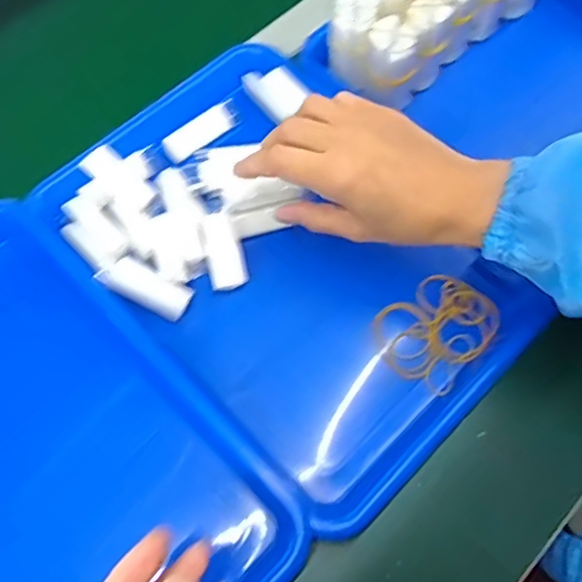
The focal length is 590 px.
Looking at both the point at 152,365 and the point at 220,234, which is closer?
the point at 152,365

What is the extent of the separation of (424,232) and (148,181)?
0.214 meters

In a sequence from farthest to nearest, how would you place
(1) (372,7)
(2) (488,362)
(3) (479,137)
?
(3) (479,137)
(1) (372,7)
(2) (488,362)

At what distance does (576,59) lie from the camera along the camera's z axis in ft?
1.746

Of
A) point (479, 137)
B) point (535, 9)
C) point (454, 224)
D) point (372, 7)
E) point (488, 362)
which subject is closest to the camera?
point (454, 224)

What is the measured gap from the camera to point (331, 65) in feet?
1.567

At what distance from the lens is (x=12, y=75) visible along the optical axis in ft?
4.094

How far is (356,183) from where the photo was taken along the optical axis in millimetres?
348

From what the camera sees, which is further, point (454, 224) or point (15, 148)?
point (15, 148)

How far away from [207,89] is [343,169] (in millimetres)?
203

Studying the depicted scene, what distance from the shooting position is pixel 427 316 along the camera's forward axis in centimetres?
41.8

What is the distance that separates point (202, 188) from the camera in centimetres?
44.7

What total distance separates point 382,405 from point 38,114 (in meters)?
1.288

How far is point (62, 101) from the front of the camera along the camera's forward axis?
58.02 inches

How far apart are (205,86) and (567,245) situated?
0.317 meters

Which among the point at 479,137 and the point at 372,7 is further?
the point at 479,137

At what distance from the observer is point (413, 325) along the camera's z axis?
1.375 feet

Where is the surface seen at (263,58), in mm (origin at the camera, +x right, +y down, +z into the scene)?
(-23, -192, 485)

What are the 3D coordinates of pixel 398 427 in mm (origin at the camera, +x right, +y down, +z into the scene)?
(71, 91, 390)

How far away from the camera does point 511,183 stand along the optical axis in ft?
1.100

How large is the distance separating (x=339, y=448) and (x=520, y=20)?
419mm

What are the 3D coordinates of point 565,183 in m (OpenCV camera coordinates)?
(0.151, -0.059, 0.323)

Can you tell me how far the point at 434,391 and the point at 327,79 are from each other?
0.854ft
